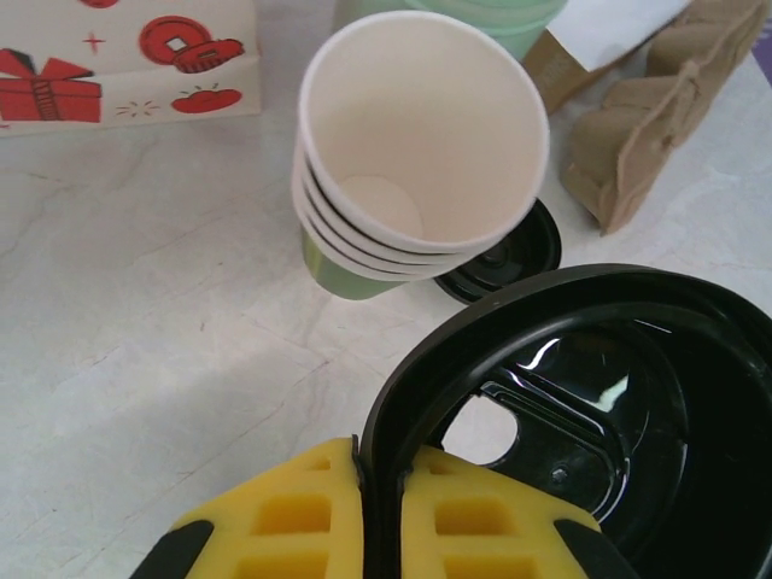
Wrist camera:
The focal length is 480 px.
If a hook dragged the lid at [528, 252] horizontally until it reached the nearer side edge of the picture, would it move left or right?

Right

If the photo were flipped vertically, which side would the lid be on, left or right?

Right

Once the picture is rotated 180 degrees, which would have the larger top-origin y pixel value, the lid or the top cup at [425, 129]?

The top cup

